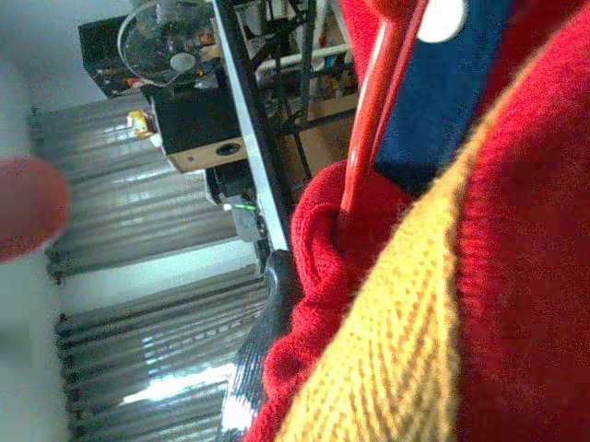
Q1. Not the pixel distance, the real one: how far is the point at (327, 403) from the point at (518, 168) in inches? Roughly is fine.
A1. 2 in

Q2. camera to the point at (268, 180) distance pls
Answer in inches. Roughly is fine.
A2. 27 in

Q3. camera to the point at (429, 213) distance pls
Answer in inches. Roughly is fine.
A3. 3 in

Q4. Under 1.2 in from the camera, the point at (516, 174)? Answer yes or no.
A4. No

